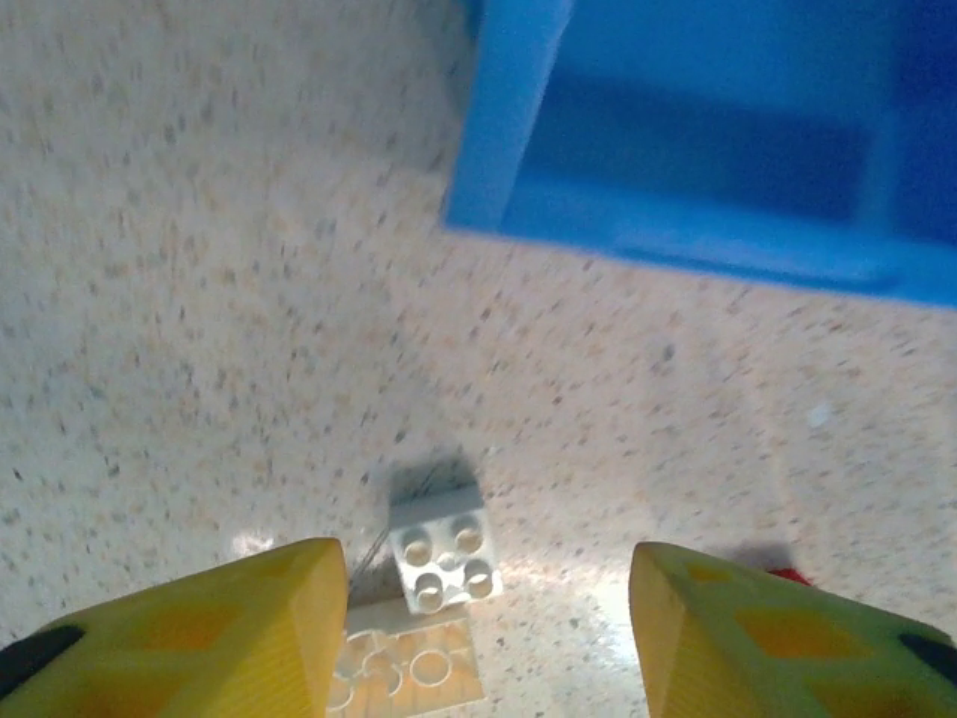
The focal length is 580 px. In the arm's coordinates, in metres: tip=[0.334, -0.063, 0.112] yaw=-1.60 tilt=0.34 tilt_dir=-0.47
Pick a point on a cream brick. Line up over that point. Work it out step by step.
Cream brick: at (443, 551)
Going straight down, the gripper lands at: (442, 410)
Error right in the image ≈ -0.002 m
Error up in the image ≈ -0.041 m
Image right, in the arm's axes = (cos(yaw), sin(yaw)) = (cos(-1.60), sin(-1.60)) = (-0.029, -1.000)
Image up, in the arm's axes = (-sin(yaw), cos(yaw)) = (1.000, -0.029)
Move = error right × image right + error up × image up = -0.002 × (-0.029, -1.000) + (-0.041) × (1.000, -0.029) = (-0.041, 0.003) m
Target = tip + move = (0.334, -0.063) + (-0.041, 0.003) = (0.293, -0.060) m
Distance to move = √((-0.041)² + 0.003²) = 0.041 m
Lined up to begin with (within 0.02 m)? 0.041 ≥ 0.02, so no
